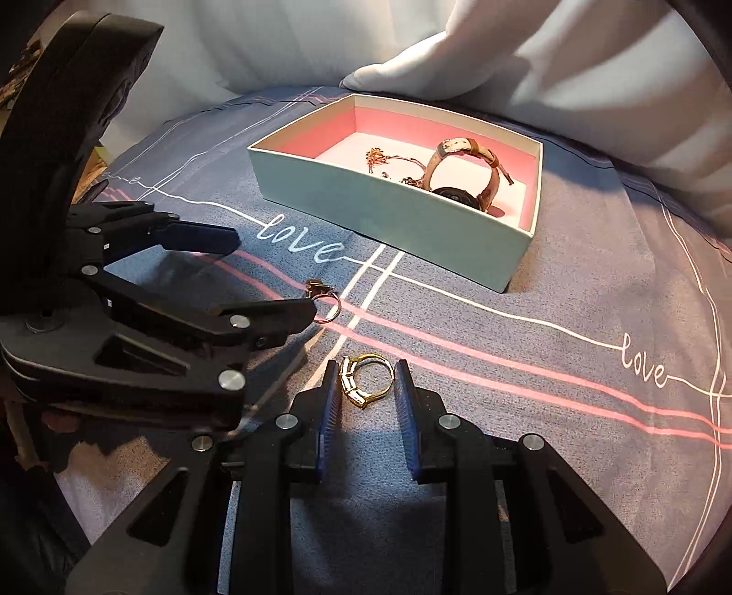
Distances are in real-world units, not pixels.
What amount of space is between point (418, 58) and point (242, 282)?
296 millimetres

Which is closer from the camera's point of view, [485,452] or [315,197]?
[485,452]

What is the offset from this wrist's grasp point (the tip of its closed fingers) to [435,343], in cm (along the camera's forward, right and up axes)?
(0.9, 3.4, 1.3)

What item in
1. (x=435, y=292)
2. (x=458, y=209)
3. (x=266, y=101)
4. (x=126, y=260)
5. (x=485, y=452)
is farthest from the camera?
(x=266, y=101)

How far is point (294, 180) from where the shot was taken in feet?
0.589

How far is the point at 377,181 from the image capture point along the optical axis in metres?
0.145

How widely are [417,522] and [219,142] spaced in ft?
1.513

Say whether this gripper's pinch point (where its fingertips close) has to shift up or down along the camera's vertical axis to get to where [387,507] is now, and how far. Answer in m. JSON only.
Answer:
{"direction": "down", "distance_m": 0.048}

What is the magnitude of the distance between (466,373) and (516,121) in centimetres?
37.1

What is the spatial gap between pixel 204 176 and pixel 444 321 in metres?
0.289

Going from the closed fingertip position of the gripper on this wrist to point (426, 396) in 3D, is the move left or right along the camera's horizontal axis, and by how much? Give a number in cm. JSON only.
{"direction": "right", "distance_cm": 2.1}

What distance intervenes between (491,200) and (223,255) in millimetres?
193

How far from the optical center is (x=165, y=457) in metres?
0.094

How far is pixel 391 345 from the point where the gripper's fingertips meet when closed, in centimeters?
2.0

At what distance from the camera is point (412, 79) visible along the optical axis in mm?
278

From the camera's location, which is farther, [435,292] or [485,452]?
[435,292]

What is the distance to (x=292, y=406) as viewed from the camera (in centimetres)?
8.4

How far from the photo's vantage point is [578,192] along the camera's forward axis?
0.693 ft

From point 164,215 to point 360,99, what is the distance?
0.761 ft

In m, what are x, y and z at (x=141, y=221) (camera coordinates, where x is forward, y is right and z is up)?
(0.105, -0.113, 0.038)

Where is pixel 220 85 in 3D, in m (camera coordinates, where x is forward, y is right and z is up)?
(0.485, -0.361, 0.525)

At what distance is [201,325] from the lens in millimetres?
75

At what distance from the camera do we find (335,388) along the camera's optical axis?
0.102m

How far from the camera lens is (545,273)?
0.521ft

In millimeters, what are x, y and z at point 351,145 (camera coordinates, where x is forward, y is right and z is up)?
(264, -14, 156)

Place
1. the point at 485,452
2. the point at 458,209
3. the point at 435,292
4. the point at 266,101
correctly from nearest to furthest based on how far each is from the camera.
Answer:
1. the point at 485,452
2. the point at 458,209
3. the point at 435,292
4. the point at 266,101
